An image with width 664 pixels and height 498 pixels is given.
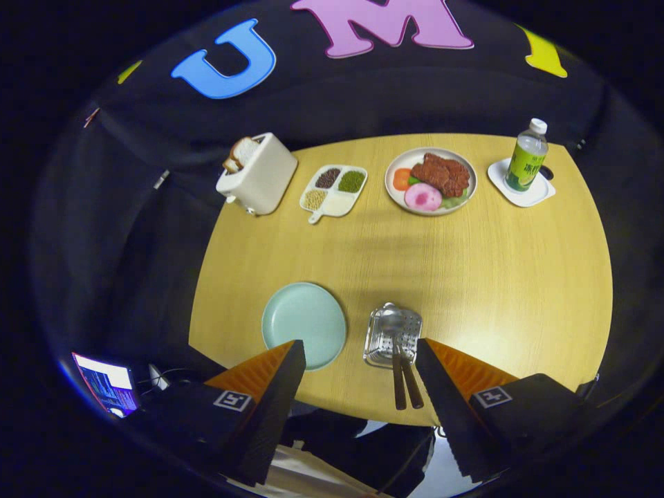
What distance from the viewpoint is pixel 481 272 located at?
12.96 inches

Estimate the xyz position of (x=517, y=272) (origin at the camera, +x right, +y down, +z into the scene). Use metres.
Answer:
(0.321, 0.044, 0.297)

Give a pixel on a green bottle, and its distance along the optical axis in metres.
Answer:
[526, 156], 0.234 metres

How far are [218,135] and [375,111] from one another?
1.834 ft

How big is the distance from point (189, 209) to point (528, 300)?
1304 mm

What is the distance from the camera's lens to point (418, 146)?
51.6 cm

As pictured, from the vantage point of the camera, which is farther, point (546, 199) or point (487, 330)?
point (546, 199)

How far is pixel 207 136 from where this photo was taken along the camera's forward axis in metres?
0.666

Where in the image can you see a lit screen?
[106,382]

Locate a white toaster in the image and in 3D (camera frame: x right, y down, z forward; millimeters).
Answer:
[257, 173], at (-194, -218, 529)

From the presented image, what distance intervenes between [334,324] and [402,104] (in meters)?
0.641

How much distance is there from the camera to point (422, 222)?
1.378 feet

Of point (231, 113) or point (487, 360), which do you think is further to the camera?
point (231, 113)

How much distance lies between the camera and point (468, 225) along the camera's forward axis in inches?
14.76

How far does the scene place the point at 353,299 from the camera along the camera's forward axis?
414 millimetres

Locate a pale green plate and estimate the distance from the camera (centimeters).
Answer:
(303,324), 43.4 centimeters

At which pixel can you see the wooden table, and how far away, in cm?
(481, 263), 33.6 cm

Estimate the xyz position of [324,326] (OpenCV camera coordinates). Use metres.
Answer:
(-0.017, 0.169, 0.412)

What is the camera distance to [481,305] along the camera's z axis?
30.6cm

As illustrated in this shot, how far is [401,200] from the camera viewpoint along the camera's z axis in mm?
445

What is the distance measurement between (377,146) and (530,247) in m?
0.491

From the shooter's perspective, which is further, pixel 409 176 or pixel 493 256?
pixel 409 176

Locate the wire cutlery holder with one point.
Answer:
(392, 335)
